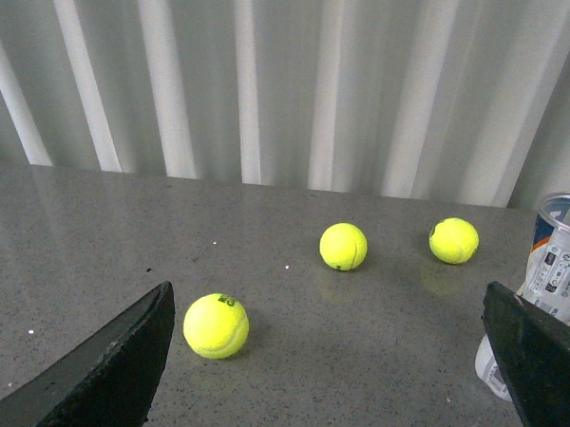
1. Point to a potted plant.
Not in view.
2. Give the pixel coordinates of a can.
(558, 271)
